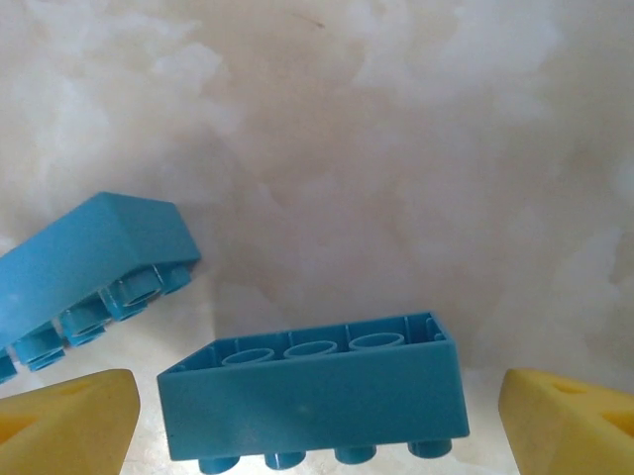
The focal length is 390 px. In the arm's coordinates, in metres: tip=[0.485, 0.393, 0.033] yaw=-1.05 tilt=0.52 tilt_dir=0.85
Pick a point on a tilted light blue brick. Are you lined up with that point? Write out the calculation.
Tilted light blue brick: at (90, 272)
Spot straight below the gripper: (319, 388)
Error right in the picture ≈ -0.049 m
Error up in the picture ≈ 0.028 m
Picture right, in the arm's axes = (cos(yaw), sin(yaw)) = (cos(-1.05), sin(-1.05)) = (0.498, -0.867)
Picture up, in the arm's axes = (-sin(yaw), cos(yaw)) = (0.867, 0.498)
Move = error right × picture right + error up × picture up = -0.049 × (0.498, -0.867) + 0.028 × (0.867, 0.498) = (0.000, 0.056) m
Target = tip + move = (0.485, 0.393) + (0.000, 0.056) = (0.485, 0.449) m
Length of the move = √(0.000² + 0.056²) = 0.056 m
Lined up (within 0.02 m)? 0.056 ≥ 0.02, so no
